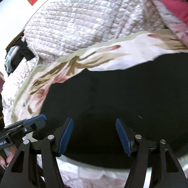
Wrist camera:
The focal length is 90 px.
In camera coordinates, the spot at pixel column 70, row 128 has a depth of 4.0 in.
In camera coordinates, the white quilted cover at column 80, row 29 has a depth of 15.4 in.
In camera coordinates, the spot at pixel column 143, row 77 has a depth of 5.6 in.
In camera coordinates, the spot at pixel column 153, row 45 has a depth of 7.4 in.
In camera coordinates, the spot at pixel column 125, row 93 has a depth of 5.8 in.
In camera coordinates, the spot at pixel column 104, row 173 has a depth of 4.1 in.
